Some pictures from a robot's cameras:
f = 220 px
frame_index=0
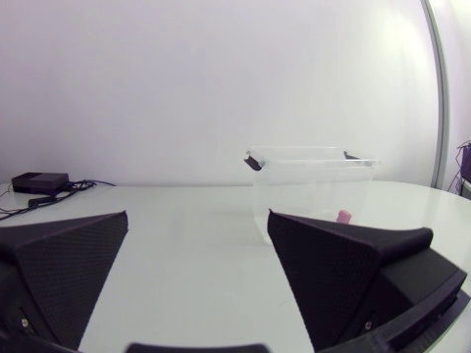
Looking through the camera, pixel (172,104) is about 70.2 cm away.
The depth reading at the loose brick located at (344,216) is 45.9 cm.
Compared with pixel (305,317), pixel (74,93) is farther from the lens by 54.6 cm.
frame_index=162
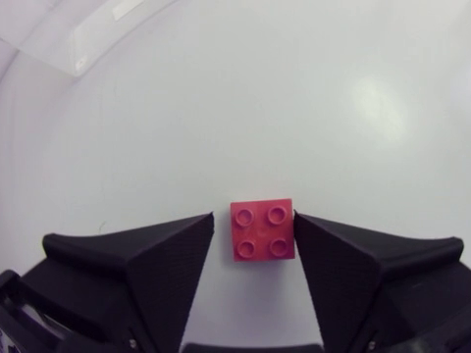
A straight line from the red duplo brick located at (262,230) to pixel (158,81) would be 13.3 cm long.
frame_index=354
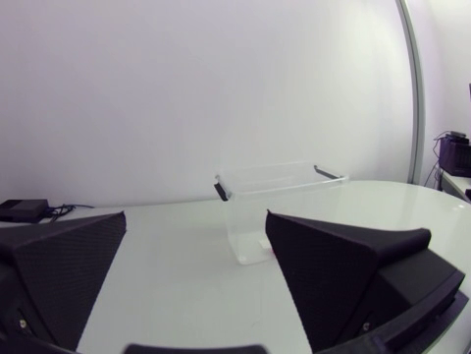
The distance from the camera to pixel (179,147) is 74.5 cm.
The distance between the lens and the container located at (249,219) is 42.8 cm.
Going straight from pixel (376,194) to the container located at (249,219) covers 68.2 cm.
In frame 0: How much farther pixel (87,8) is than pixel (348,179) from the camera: 9.5 cm.
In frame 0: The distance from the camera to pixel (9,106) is 55.6 cm.
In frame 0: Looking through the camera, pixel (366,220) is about 53.5 cm away.
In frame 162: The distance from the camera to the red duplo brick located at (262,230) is 11.5 cm.
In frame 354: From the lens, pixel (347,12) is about 77.2 cm away.
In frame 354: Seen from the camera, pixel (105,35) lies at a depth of 55.5 cm.
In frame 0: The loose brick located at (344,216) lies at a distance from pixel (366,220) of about 14.5 cm.
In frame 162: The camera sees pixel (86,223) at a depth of 15.4 cm.
